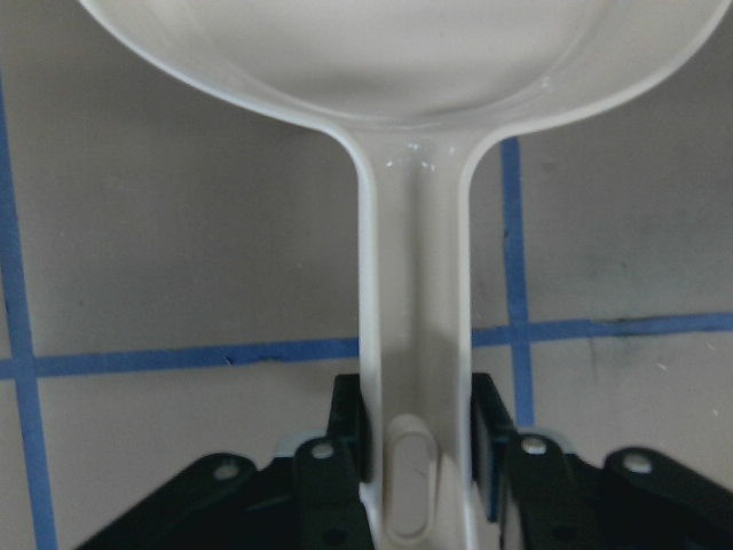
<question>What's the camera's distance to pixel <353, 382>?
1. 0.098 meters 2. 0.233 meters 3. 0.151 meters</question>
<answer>3</answer>
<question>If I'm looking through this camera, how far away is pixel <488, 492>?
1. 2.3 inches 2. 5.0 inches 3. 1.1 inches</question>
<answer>2</answer>
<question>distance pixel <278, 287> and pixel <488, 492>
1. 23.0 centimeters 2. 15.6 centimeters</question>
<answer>2</answer>
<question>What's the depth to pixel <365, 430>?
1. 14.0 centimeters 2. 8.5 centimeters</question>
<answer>1</answer>
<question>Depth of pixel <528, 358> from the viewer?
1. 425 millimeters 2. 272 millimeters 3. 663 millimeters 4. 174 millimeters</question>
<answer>2</answer>
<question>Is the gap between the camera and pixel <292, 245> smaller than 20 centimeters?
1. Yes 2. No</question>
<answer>2</answer>
